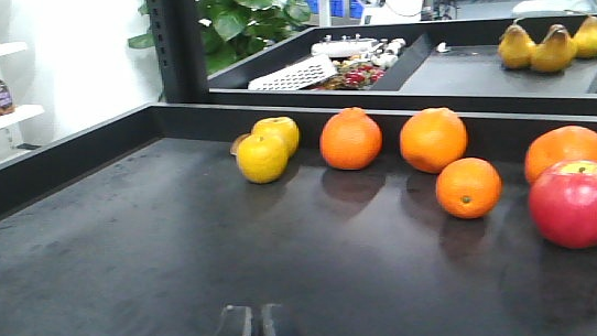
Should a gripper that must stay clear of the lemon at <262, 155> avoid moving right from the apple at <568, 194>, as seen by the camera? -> no
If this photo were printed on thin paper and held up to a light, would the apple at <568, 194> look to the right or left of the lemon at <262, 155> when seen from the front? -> right
